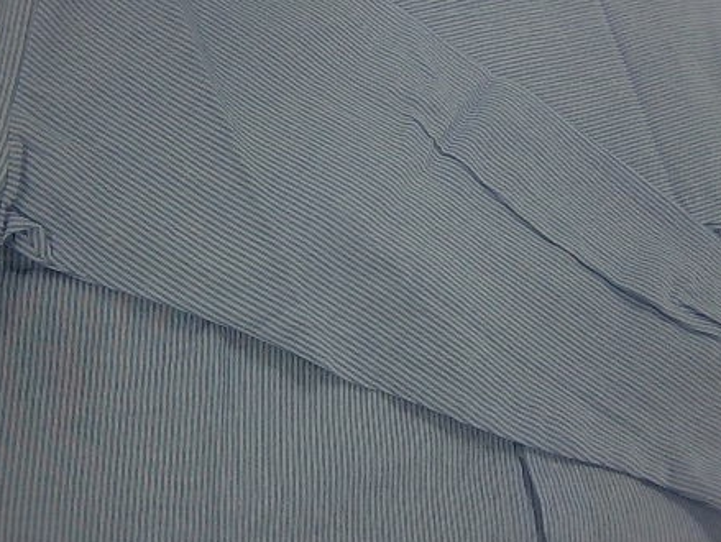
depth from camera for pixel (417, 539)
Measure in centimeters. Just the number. 32.8
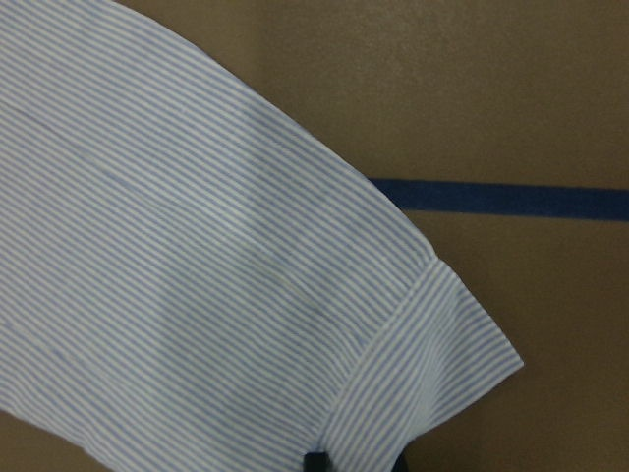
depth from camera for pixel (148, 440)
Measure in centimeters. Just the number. 15.6
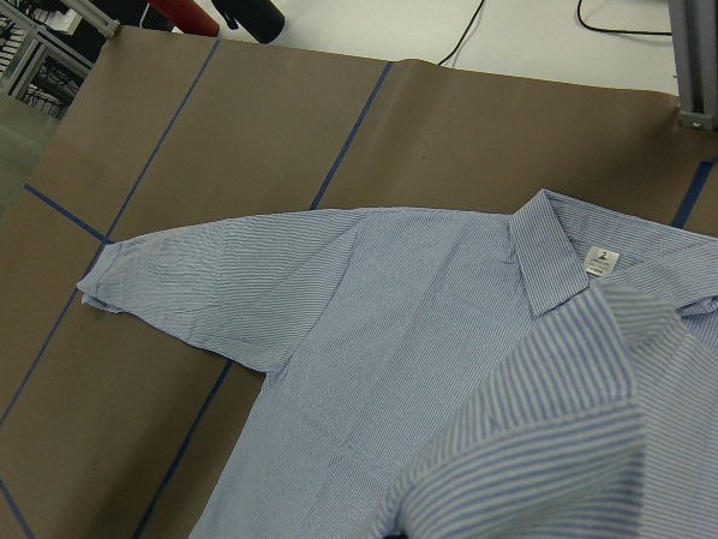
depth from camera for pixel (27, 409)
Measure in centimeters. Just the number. 88.2
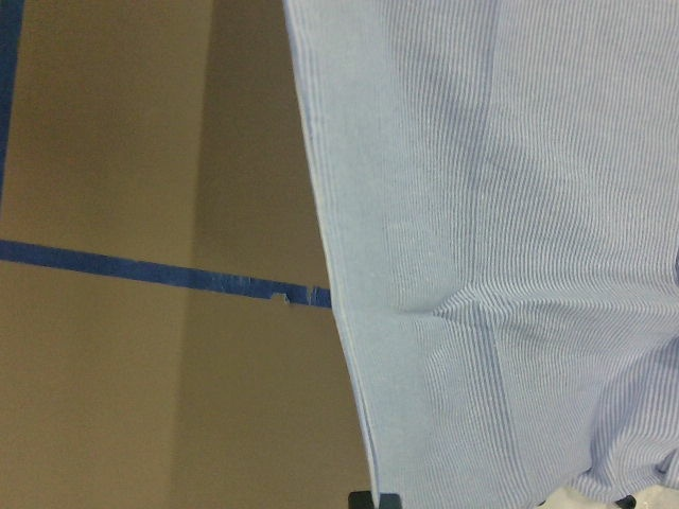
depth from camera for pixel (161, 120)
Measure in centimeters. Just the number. 24.2
